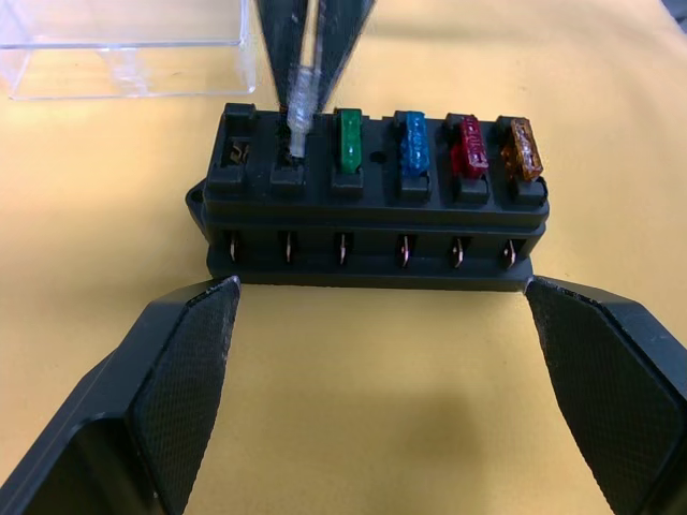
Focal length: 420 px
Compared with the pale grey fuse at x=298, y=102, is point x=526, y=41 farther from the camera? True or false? True
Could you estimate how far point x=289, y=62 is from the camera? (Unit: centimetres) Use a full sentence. From where the picture was taken, point x=289, y=62 is about 9.5 centimetres away.
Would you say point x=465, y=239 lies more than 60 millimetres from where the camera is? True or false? True
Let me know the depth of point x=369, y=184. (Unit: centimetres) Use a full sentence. Seen from the camera, point x=369, y=184 lies at a depth of 11.1 centimetres.
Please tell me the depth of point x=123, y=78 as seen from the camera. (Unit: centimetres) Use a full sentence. The distance between the lens and point x=123, y=78 is 16.9 centimetres.
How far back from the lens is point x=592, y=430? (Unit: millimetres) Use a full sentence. The depth of point x=592, y=430 is 73 millimetres.
